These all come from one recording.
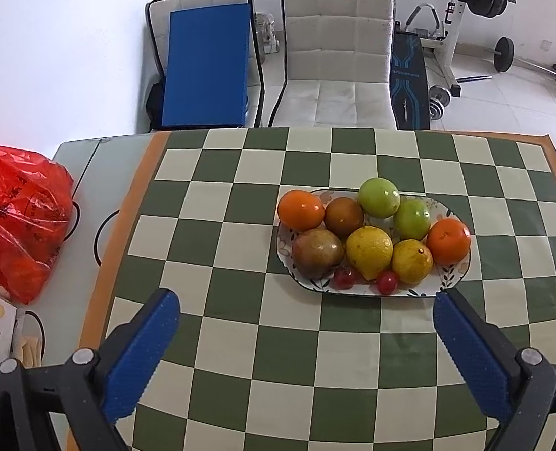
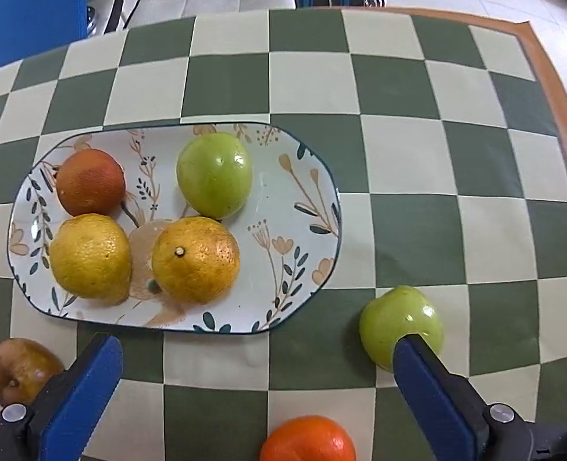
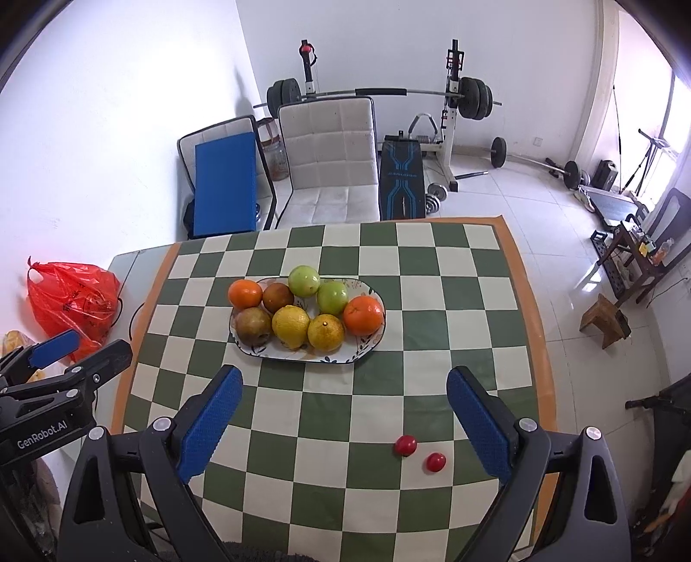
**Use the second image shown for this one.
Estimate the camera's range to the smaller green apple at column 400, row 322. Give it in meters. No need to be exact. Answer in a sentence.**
As far as I can tell, the smaller green apple at column 400, row 322 is 0.21 m from the camera.

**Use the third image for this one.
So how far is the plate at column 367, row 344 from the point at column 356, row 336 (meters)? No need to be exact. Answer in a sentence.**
The estimated distance from the point at column 356, row 336 to the plate at column 367, row 344 is 0.03 m.

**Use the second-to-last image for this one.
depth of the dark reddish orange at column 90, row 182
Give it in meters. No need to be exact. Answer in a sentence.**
The camera is separated from the dark reddish orange at column 90, row 182 by 0.22 m.

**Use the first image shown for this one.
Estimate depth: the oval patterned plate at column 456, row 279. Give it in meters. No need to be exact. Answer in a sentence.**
The image puts the oval patterned plate at column 456, row 279 at a depth of 0.36 m.

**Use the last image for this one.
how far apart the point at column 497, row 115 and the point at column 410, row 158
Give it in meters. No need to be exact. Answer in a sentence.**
As the crow flies, the point at column 497, row 115 to the point at column 410, row 158 is 1.04 m.

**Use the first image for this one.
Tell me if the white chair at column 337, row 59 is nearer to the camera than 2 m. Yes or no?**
Yes

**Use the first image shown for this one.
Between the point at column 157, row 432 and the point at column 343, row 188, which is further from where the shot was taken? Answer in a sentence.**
From the camera's viewpoint, the farther of the point at column 343, row 188 and the point at column 157, row 432 is the point at column 343, row 188.

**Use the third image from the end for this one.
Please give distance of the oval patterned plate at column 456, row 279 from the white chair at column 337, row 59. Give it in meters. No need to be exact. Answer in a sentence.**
The Euclidean distance from the oval patterned plate at column 456, row 279 to the white chair at column 337, row 59 measures 0.93 m.

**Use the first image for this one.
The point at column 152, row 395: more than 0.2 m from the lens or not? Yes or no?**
Yes

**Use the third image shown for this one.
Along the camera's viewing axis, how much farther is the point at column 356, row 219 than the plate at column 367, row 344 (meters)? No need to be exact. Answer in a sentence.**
Depth-wise, the point at column 356, row 219 exceeds the plate at column 367, row 344 by 0.60 m.

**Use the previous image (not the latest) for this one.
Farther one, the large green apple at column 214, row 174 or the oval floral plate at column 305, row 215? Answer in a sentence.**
Depth comparison of the large green apple at column 214, row 174 and the oval floral plate at column 305, row 215: the farther is the oval floral plate.

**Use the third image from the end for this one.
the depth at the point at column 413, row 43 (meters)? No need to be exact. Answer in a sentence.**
The camera is separated from the point at column 413, row 43 by 1.52 m.

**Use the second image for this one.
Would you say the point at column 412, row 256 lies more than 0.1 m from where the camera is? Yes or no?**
Yes

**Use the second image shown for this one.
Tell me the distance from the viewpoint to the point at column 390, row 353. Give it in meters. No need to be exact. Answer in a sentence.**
The estimated depth of the point at column 390, row 353 from the camera is 0.21 m.

